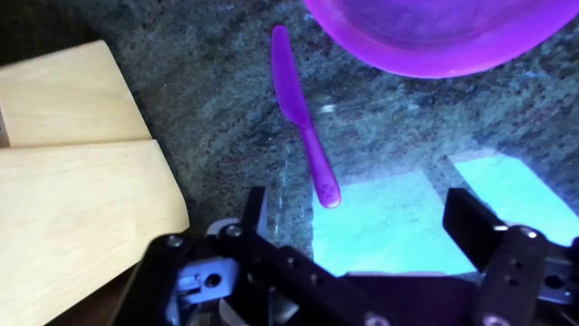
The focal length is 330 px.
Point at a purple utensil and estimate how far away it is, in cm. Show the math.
Pixel: (307, 122)
Opposite edges: (271, 32), (329, 207)
Apparent size = √((329 - 271)² + (207 - 32)²) = 184 px
Actual size ≈ 16.8 cm
Depth = focal length · actual size / apparent size = 330 · 16.8 / 184 = 30.1 cm
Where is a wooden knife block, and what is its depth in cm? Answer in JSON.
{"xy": [86, 181], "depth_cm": 20.6}
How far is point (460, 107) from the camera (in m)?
0.280
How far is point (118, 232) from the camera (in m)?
0.226
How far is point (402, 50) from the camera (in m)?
0.205
